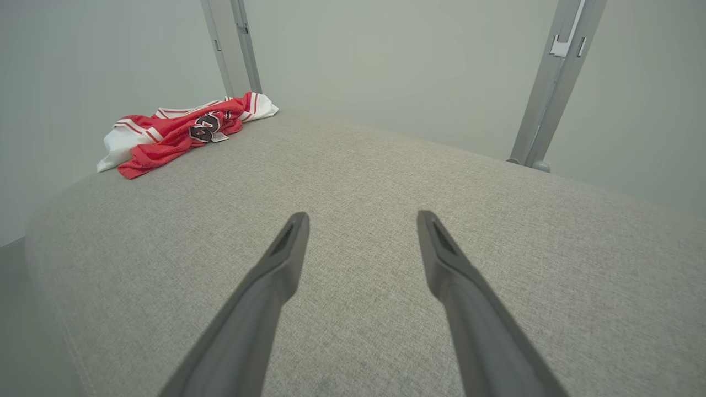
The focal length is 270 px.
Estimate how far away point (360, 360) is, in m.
0.164
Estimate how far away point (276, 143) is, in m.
0.415
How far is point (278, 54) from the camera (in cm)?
88.0
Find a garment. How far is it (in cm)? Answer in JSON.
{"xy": [155, 138], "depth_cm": 38.8}
